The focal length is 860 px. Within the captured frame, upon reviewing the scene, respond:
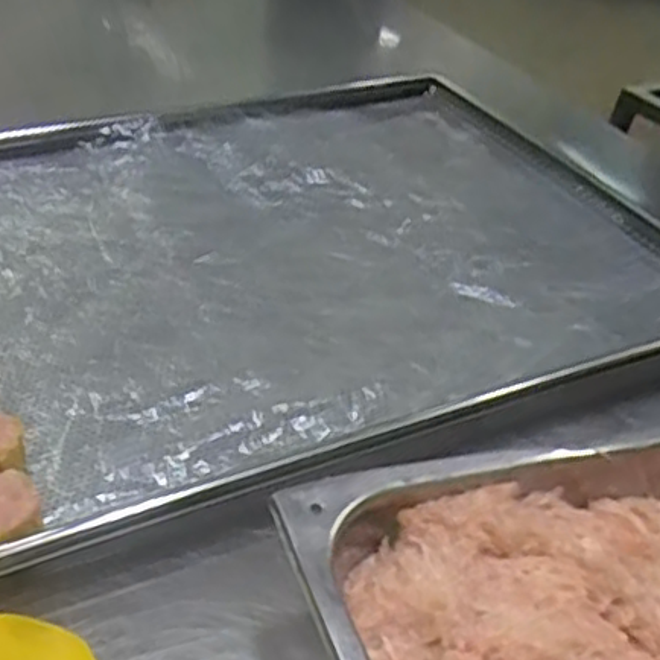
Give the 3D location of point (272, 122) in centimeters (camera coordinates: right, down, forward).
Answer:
(-5.2, -18.4, 78.9)

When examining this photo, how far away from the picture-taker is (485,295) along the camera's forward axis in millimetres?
632

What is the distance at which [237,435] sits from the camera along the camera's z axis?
0.477 meters

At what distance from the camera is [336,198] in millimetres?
730

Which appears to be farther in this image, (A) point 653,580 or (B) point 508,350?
(B) point 508,350

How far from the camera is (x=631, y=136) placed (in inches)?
71.68

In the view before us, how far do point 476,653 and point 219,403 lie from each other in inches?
8.75

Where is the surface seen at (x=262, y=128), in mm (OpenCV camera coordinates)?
(-61, -175, 774)

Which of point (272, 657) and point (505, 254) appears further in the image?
point (505, 254)

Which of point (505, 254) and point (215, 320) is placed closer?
point (215, 320)

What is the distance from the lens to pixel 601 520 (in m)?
0.411

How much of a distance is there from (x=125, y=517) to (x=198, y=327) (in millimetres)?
187

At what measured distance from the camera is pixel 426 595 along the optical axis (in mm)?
348

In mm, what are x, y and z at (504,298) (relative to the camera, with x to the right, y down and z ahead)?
(122, -21, 633)

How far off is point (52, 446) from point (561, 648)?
0.929ft

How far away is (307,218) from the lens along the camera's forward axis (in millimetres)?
709

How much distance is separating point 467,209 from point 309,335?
0.761 feet

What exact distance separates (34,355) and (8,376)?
2.4 centimetres

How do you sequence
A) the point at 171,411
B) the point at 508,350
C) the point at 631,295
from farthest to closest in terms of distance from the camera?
the point at 631,295 > the point at 508,350 > the point at 171,411

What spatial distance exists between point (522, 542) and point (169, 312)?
293mm

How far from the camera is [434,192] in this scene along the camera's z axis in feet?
2.536

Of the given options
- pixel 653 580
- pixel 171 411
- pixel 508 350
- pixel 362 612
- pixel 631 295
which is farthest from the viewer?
pixel 631 295

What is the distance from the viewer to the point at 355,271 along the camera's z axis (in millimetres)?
657
